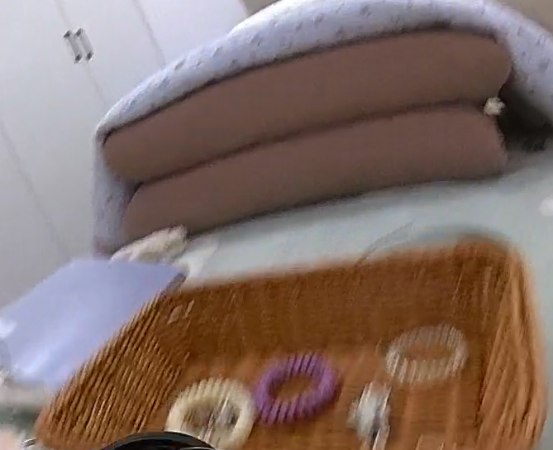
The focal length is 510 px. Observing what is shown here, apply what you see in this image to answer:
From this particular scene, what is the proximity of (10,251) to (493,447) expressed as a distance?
4.705 ft

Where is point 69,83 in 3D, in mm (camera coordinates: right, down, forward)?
(-708, -539, 1662)

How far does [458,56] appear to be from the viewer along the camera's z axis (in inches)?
24.51

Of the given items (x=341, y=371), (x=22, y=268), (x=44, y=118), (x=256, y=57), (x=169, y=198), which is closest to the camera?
(x=341, y=371)

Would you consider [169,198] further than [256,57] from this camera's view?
Yes

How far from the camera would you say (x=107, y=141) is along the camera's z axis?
0.81 m

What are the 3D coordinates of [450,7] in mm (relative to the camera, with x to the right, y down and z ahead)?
(228, -301, 609)

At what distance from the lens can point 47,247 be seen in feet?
4.74

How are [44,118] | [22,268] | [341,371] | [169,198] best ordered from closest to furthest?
[341,371], [169,198], [22,268], [44,118]

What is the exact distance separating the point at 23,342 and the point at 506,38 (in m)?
0.70

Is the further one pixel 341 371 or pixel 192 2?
pixel 192 2

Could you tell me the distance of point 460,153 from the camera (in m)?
0.64

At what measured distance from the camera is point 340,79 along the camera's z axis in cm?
67.7

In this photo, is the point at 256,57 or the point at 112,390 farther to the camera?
the point at 256,57

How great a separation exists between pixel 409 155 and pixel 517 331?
1.555ft

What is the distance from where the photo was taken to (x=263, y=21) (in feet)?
2.33

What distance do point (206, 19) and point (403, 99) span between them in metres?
1.60

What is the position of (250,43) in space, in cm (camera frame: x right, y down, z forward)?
(-3.4, -26.5, 70.2)

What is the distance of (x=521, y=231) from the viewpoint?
0.46m

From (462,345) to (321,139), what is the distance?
462mm

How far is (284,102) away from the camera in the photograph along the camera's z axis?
2.313 feet

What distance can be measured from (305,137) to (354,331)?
1.391ft

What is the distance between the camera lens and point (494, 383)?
0.23 metres
